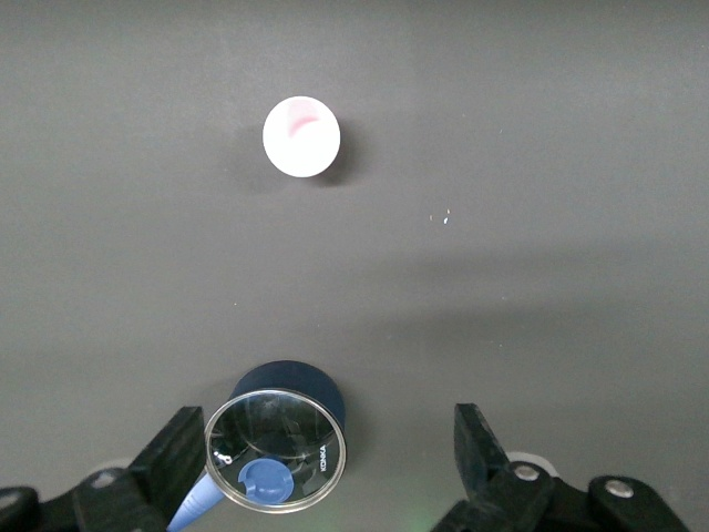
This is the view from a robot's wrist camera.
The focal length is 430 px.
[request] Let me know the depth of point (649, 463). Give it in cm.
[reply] 60.8 centimeters
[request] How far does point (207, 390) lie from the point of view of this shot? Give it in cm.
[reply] 58.1 centimeters
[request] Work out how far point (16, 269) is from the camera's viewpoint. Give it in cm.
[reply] 53.9 centimeters
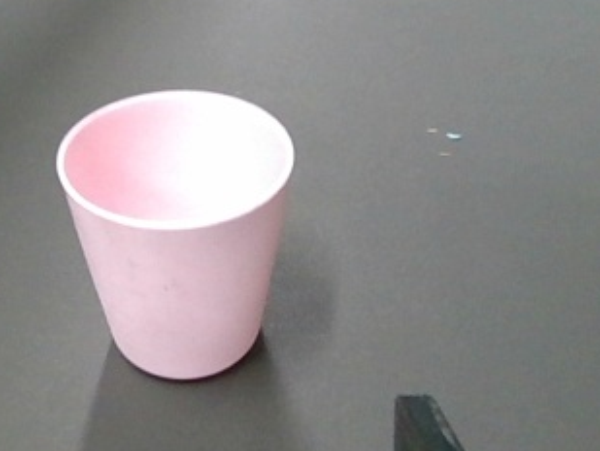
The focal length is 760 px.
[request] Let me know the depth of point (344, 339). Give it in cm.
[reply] 29.1 centimeters
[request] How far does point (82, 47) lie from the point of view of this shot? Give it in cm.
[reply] 47.0 centimeters
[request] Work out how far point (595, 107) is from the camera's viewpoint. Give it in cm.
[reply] 43.1 centimeters
